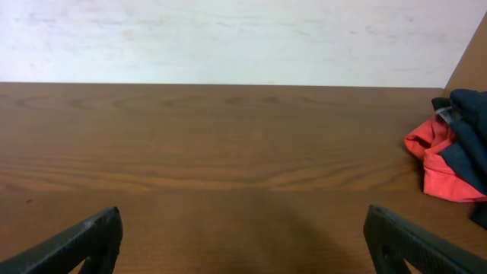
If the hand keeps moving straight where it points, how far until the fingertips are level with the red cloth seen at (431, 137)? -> 25.9 centimetres
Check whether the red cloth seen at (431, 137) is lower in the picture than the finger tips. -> no
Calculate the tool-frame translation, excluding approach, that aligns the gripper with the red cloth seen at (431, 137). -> 28.0 centimetres to the right, then 8.1 centimetres down
